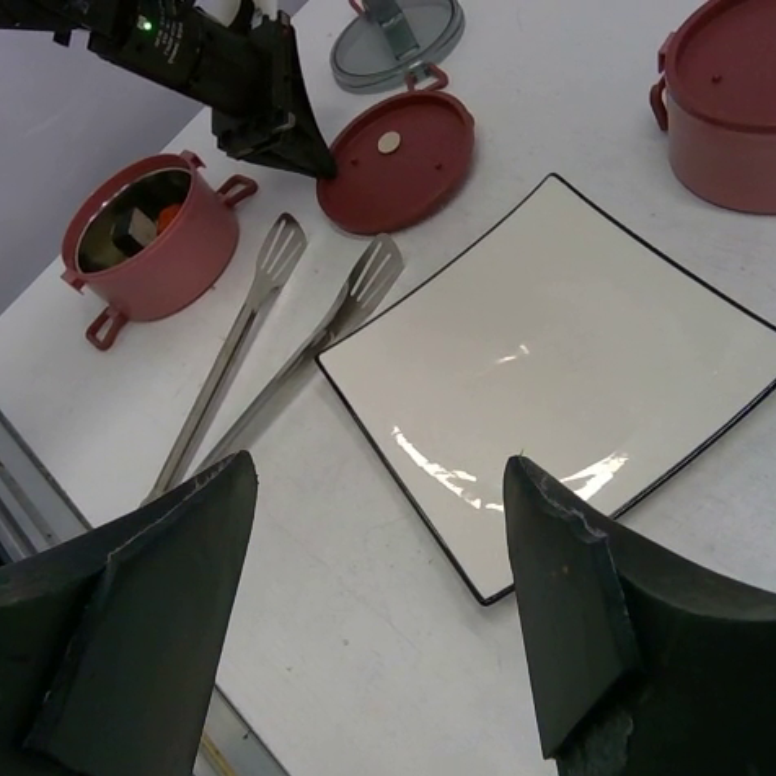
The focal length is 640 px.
The side offset from the fingertips to the square plate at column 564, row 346 works out to 4.0 inches right.
The along-axis distance from the fingertips to the square plate works out to 7.5 inches.
